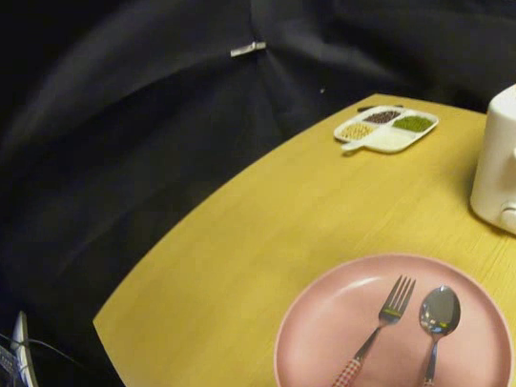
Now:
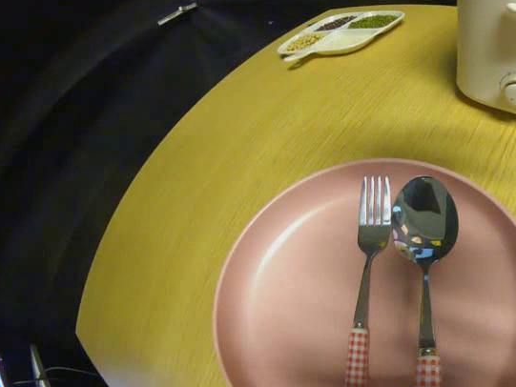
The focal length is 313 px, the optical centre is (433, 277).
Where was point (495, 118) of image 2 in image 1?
[493, 233]
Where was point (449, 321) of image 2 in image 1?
[444, 368]
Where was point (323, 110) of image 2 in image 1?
[368, 204]
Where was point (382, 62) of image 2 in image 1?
[418, 169]
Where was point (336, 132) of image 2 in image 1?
[377, 225]
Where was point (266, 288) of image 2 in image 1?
[315, 329]
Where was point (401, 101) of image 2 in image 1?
[427, 209]
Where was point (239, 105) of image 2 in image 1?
[296, 179]
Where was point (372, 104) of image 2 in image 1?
[406, 208]
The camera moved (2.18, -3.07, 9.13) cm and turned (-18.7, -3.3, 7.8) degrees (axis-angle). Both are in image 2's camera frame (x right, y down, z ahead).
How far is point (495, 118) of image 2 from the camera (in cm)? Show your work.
In image 1: (493, 233)
Lens distortion: too large to triangulate
Estimated depth ≈ 23.3 cm
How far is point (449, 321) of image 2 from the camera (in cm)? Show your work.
In image 1: (444, 368)
Lens distortion: too large to triangulate
Estimated depth ≈ 18.2 cm
